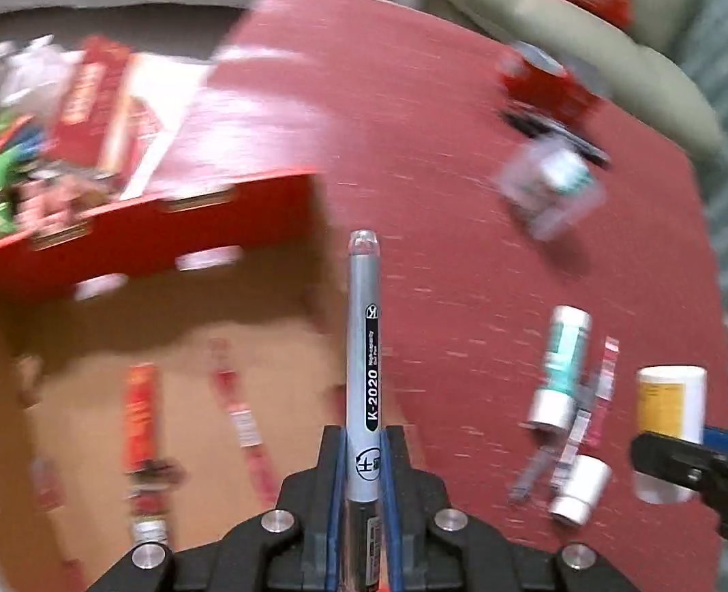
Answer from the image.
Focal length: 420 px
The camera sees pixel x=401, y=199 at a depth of thirty-nine centimetres.
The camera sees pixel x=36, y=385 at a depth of twenty-five centimetres.
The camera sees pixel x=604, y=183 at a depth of forty-nine centimetres.
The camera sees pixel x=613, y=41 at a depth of ninety-three centimetres.
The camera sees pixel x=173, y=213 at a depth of twenty-five centimetres.
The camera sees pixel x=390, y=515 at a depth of eight centimetres.
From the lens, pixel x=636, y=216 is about forty-nine centimetres away.
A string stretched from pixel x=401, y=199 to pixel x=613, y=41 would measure one hundred thirteen centimetres.
